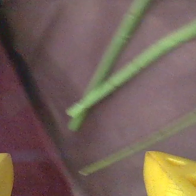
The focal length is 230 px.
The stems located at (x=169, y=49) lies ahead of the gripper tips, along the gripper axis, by 7 centimetres.
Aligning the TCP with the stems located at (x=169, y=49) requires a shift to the right.
